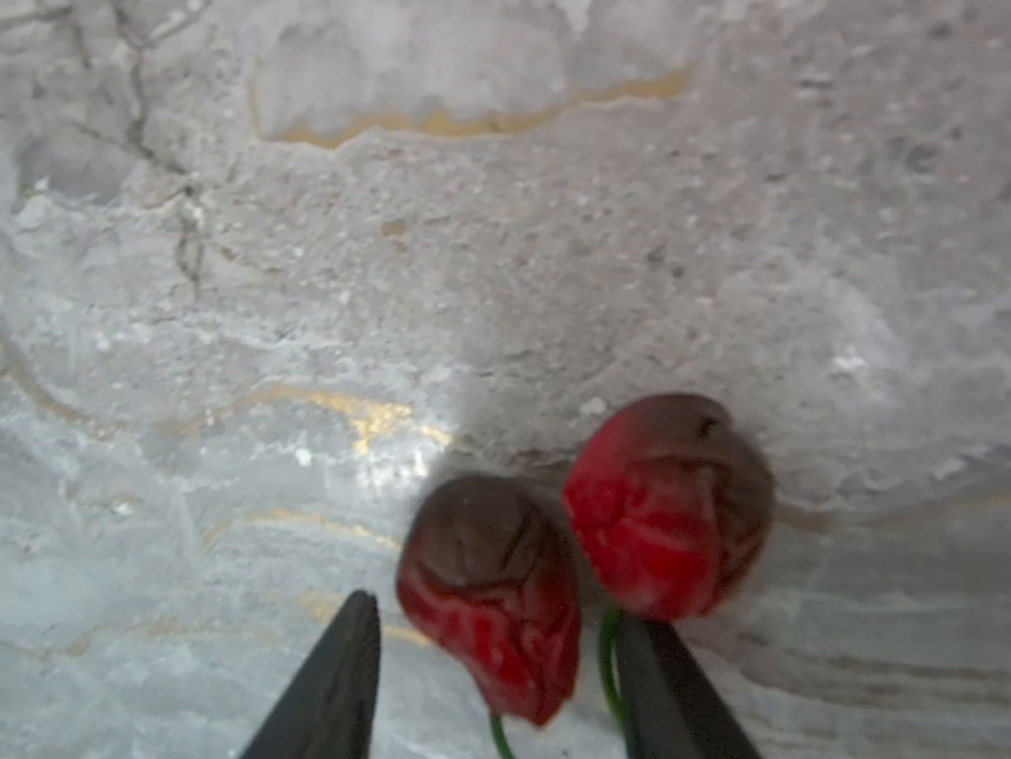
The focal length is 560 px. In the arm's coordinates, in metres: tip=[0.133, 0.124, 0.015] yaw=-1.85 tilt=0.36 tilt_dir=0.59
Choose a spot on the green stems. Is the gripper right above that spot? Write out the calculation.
Green stems: pixel (606, 659)
Spot straight below the gripper: (490, 619)
Offset right in the image ≈ 0.019 m
Offset up in the image ≈ -0.009 m
Image right, in the arm's axes = (cos(yaw), sin(yaw)) = (cos(-1.85), sin(-1.85)) = (-0.276, -0.961)
Image up, in the arm's axes = (-sin(yaw), cos(yaw)) = (0.961, -0.276)
Move = offset right · image right + offset up · image up = 0.019 · (-0.276, -0.961) + (-0.009) · (0.961, -0.276) = (-0.014, -0.016) m
Goal = tip + move = (0.133, 0.124) + (-0.014, -0.016) = (0.119, 0.108) m
Distance to move = √((-0.014)² + (-0.016)²) = 0.021 m
Lined up (within 0.02 m)? 0.021 ≥ 0.02, so no
